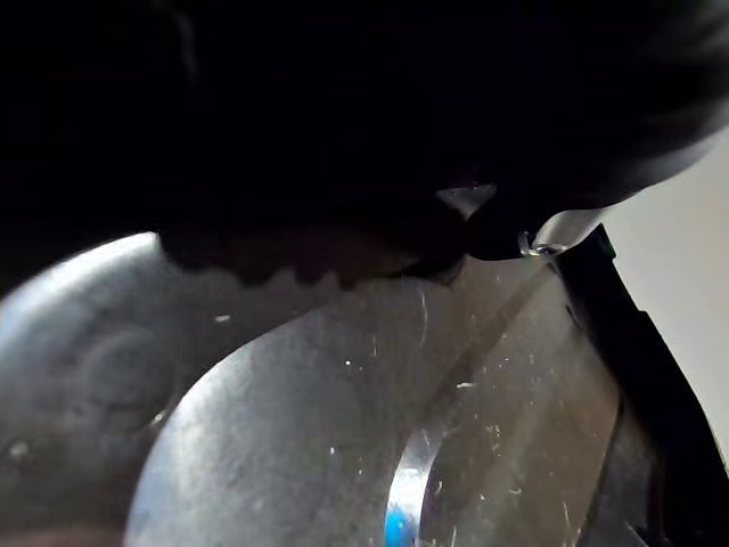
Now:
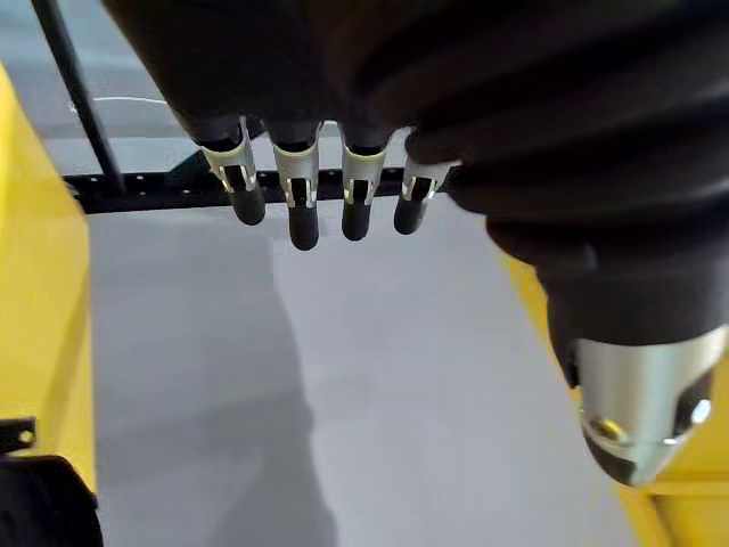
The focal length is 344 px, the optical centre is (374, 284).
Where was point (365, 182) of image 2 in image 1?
moved
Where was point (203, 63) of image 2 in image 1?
on the gripper
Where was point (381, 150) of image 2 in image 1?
moved
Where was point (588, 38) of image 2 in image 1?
on the gripper
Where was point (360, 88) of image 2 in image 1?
on the gripper
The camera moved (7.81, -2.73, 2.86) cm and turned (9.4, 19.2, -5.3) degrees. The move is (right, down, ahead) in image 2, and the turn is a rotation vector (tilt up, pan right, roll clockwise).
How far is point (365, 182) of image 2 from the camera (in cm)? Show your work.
In image 1: it moved, so can't triangulate
Depth ≈ 20.6 cm
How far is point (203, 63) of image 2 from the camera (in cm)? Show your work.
In image 1: it moves with the camera, so can't triangulate
Depth ≈ 6.3 cm
